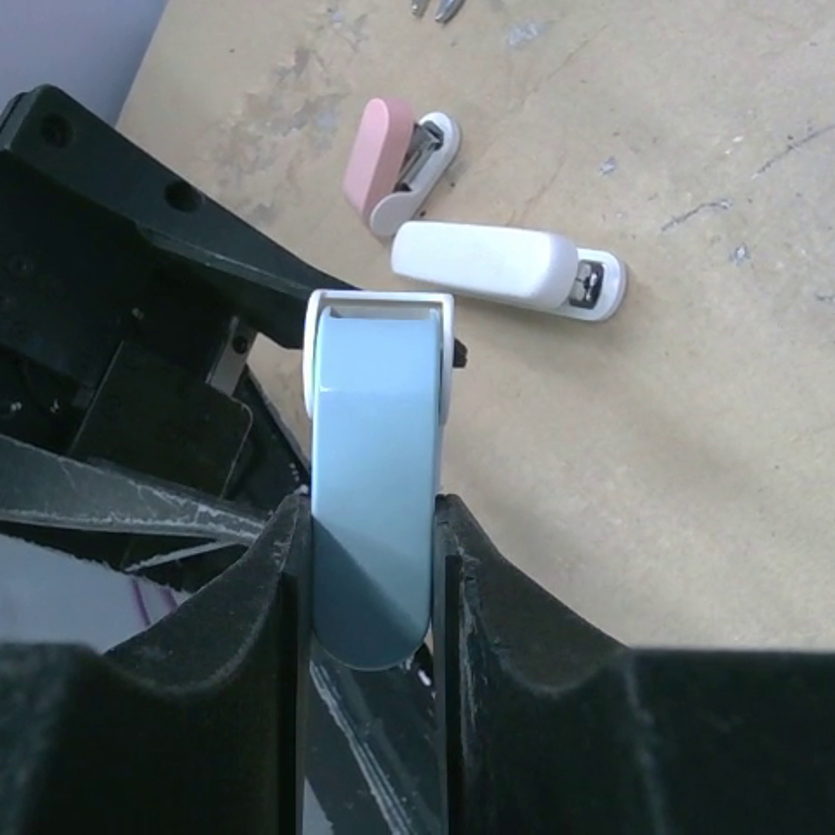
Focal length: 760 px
Width of the pink stapler please. -> Approximately 4.4 cm
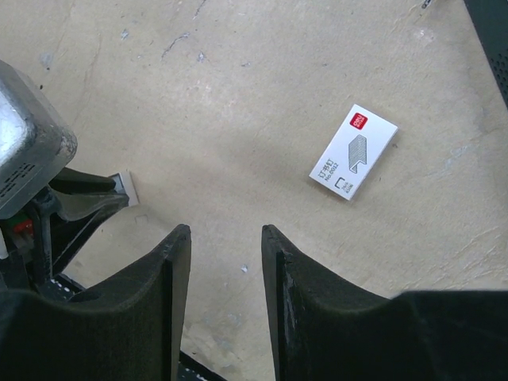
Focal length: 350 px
Width of the small white box please. -> Approximately 3.0 cm
